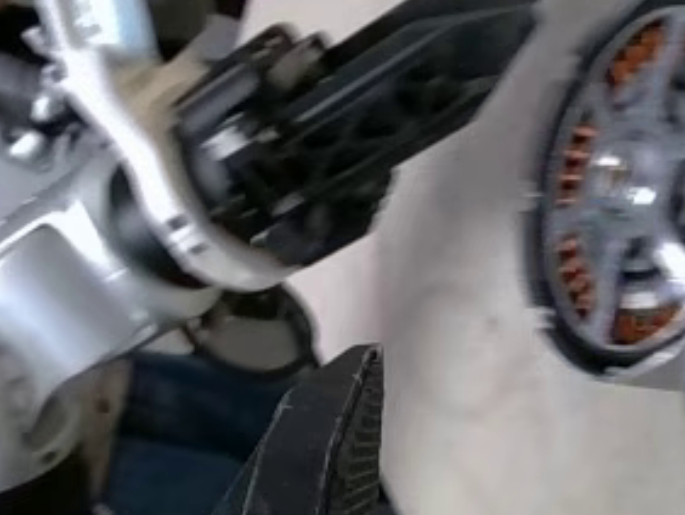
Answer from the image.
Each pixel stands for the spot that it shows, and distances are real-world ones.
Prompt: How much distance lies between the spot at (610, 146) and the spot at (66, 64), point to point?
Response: 5.2 inches

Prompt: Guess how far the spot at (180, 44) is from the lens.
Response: 9.4 inches

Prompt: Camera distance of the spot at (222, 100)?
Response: 8.9 inches

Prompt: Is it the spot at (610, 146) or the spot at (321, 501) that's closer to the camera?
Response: The spot at (321, 501)

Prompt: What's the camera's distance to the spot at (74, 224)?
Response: 10.7 inches

